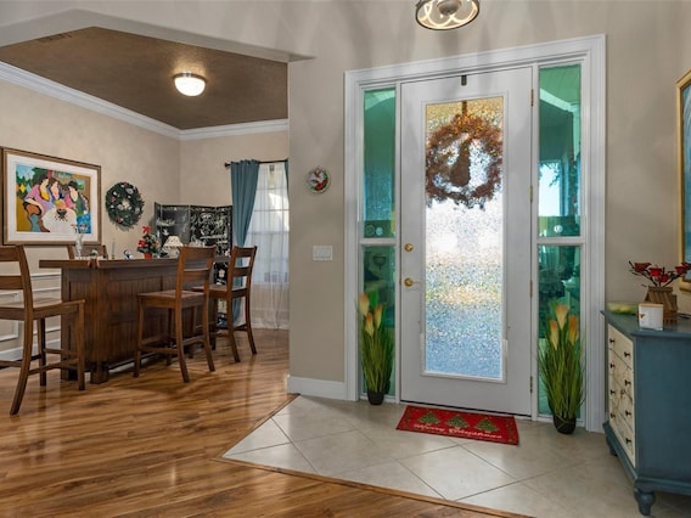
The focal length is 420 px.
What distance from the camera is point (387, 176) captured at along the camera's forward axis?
9.91ft

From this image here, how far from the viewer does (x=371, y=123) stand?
306 cm

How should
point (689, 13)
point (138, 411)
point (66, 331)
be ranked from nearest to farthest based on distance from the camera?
point (689, 13)
point (138, 411)
point (66, 331)

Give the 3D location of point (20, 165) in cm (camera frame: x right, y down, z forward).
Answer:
(-321, -92, 415)

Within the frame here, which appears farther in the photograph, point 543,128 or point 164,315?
point 164,315

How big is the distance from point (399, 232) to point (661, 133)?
63.9 inches

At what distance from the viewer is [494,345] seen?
2.79m

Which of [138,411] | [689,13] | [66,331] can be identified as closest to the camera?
[689,13]

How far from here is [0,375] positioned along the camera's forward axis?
3690mm

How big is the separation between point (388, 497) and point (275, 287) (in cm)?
419

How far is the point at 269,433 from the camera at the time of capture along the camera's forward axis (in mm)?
2533

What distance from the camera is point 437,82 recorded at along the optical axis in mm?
2890

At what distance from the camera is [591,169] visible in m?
2.55

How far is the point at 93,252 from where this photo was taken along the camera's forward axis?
4.01m

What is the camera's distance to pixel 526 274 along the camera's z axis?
8.91 ft

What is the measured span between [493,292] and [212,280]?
152 inches

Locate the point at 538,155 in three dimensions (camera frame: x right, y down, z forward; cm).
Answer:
(121, -66, 268)

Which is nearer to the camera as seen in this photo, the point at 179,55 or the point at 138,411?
the point at 138,411

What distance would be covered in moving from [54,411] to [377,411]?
2186mm

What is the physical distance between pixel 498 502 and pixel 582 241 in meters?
1.58

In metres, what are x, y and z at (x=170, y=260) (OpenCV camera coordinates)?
(-1.70, 0.02, 4.10)

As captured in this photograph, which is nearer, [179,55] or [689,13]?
[689,13]

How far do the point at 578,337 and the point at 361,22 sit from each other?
101 inches
